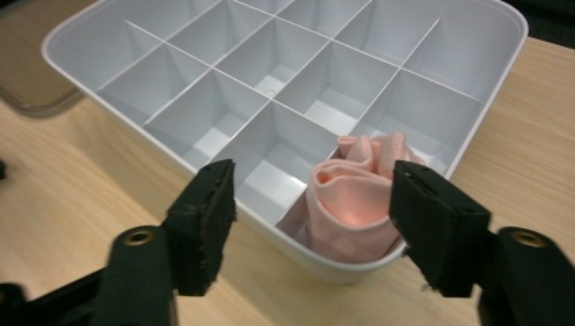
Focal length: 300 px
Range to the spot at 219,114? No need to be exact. 27 cm
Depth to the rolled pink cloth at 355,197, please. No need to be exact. 14 cm
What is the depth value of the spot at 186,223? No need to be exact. 7 cm
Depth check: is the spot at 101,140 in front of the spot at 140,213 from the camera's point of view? No
